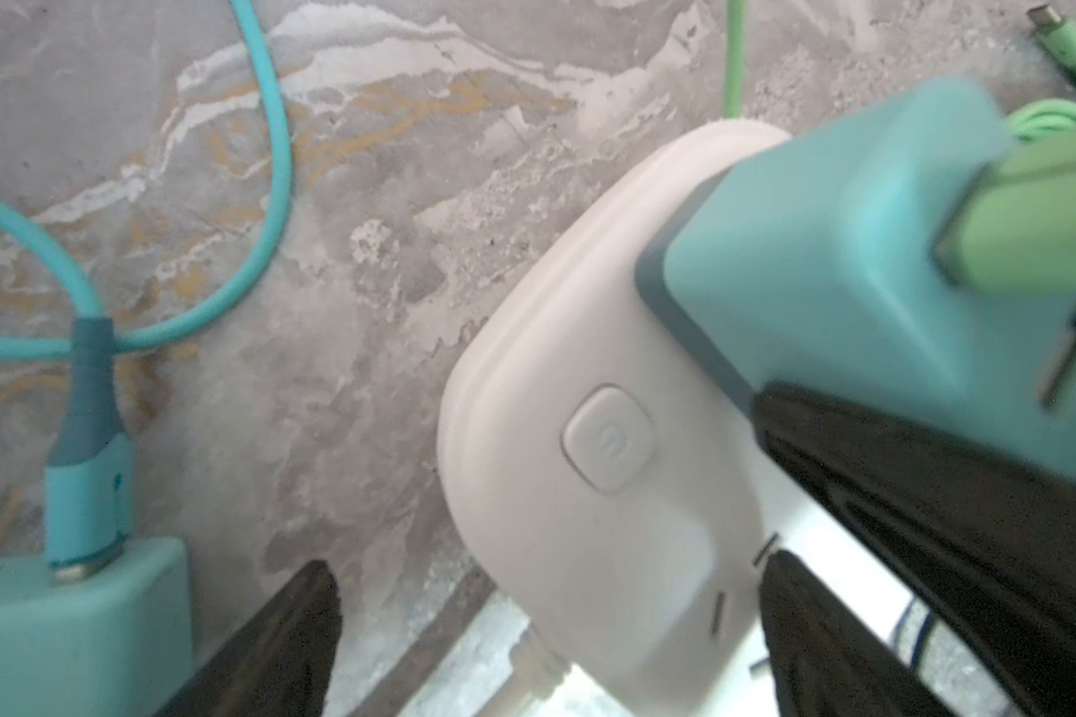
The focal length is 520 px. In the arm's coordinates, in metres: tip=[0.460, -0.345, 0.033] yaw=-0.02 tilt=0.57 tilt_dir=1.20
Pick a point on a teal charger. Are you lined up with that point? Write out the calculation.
Teal charger: pixel (0, 653)
Going straight down, the gripper lands at: (542, 586)
Error right in the picture ≈ -0.080 m
Error up in the picture ≈ 0.000 m
Picture right, in the arm's axes = (cos(yaw), sin(yaw)) = (cos(-0.02), sin(-0.02)) = (1.000, -0.020)
Picture up, in the arm's axes = (-sin(yaw), cos(yaw)) = (0.020, 1.000)
Move = error right × picture right + error up × picture up = -0.080 × (1.000, -0.020) + 0.000 × (0.020, 1.000) = (-0.080, 0.002) m
Goal = tip + move = (0.460, -0.345) + (-0.080, 0.002) = (0.380, -0.343) m
Distance to move = √((-0.080)² + 0.002²) = 0.080 m
Lined up (within 0.02 m)? 0.080 ≥ 0.02, so no
